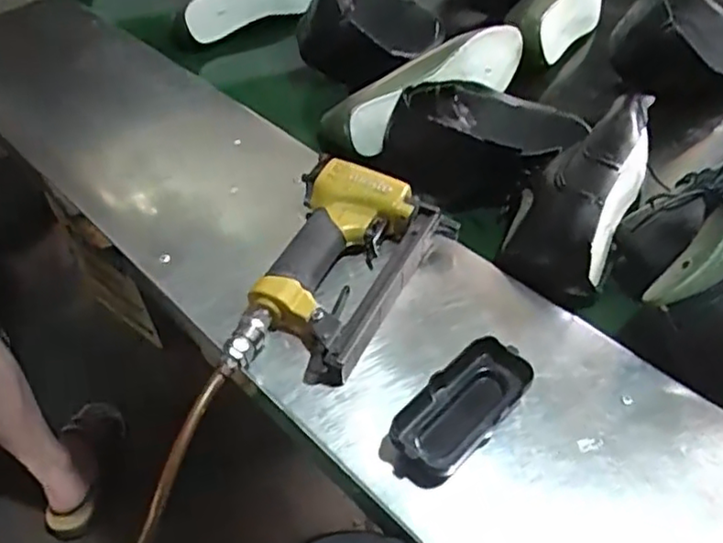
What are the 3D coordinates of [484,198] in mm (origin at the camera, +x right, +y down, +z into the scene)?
(124, -74, 672)

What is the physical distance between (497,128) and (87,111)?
1.878 feet

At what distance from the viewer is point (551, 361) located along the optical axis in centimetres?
51.4

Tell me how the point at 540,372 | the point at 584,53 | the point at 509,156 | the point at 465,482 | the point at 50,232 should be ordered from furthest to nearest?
the point at 50,232 → the point at 584,53 → the point at 509,156 → the point at 540,372 → the point at 465,482

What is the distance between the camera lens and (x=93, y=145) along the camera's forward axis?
1.02 meters

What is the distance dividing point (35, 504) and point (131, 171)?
1.983 feet

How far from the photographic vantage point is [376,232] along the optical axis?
58.7cm

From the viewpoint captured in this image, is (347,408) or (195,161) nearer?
(347,408)

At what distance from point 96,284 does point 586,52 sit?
3.516ft

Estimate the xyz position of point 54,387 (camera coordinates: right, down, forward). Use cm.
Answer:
(-75.2, 28.4, 162.9)

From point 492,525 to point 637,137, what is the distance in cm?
37.5

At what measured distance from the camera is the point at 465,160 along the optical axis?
25.35 inches

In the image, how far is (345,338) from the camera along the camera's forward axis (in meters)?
0.51

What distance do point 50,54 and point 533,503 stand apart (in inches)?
29.68

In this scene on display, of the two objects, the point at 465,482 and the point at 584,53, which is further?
the point at 584,53

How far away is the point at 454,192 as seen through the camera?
0.67 metres

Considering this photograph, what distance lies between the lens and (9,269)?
57.94 inches

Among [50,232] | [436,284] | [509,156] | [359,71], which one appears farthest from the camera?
[50,232]

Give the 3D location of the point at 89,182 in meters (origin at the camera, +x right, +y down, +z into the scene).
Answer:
(-0.449, -0.147, 1.097)

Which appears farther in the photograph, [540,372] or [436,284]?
[436,284]

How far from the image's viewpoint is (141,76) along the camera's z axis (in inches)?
33.54

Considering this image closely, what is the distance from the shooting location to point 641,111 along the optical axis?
0.67 meters

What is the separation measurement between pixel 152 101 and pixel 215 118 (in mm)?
87
